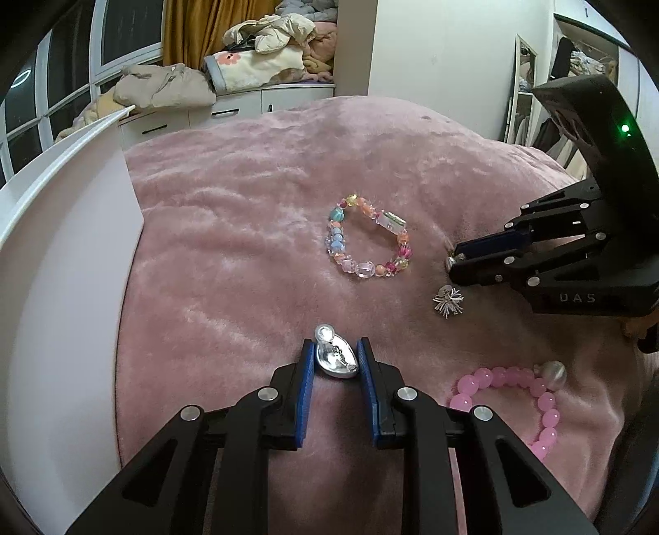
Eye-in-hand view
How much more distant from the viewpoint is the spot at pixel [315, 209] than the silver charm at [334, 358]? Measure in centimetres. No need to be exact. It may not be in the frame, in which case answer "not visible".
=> Roughly 8cm
